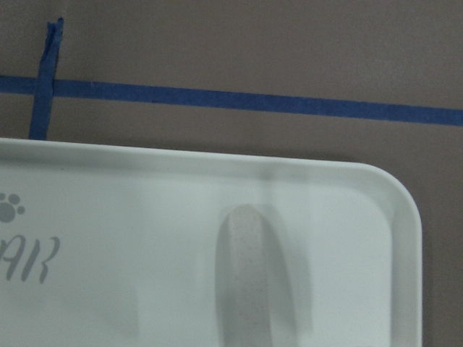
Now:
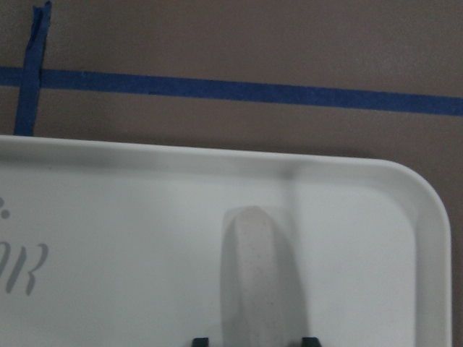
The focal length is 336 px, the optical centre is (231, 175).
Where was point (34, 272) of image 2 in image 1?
[47, 263]
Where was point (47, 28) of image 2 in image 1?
[59, 42]
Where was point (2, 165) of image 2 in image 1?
[19, 166]
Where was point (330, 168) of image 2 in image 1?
[314, 170]
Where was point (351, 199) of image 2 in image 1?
[333, 199]
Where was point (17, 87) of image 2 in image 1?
[32, 96]
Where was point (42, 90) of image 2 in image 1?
[55, 98]
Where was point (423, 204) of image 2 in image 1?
[398, 203]
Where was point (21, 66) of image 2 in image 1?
[36, 76]
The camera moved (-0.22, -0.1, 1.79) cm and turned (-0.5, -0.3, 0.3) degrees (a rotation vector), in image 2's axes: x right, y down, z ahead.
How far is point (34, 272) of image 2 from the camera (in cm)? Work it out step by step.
Match in image 1: (47, 263)
Lens distortion: small
Corrected for the turn = (47, 263) rotated by (0.5, 0.3, -0.3) degrees = (50, 261)
Disparity in x = 50 - 34 = 16 px
Pixels from centre = 50 - 231 = -181 px
Depth = (focal length · move right - pixels from centre · move ahead) / disparity = (336 · (-0.22) - (-181) · 1.79) / 16 = (-73.92 - (-323.99)) / 16 = 250.07 / 16 = 15.6 cm
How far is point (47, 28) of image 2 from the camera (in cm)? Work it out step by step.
Match in image 1: (59, 42)
Lens distortion: small
Corrected for the turn = (59, 42) rotated by (0.5, 0.3, -0.3) degrees = (60, 40)
Disparity in x = 60 - 47 = 13 px
Pixels from centre = 60 - 231 = -171 px
Depth = (focal length · move right - pixels from centre · move ahead) / disparity = (336 · (-0.22) - (-171) · 1.79) / 13 = (-73.92 - (-306.09)) / 13 = 232.17 / 13 = 17.9 cm
